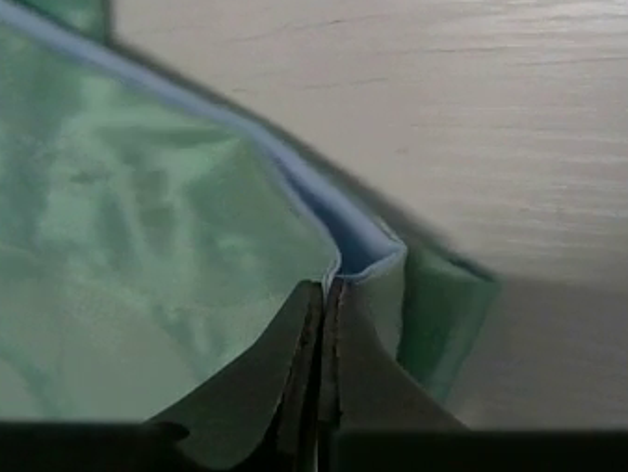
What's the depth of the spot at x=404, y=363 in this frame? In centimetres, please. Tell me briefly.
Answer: Approximately 17.4 cm.
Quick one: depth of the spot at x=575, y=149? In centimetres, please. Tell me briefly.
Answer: Close to 14.5 cm.
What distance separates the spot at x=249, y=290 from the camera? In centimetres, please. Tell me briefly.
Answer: Approximately 19.4 cm.
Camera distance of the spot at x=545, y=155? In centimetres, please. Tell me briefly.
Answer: Around 14.8 cm.
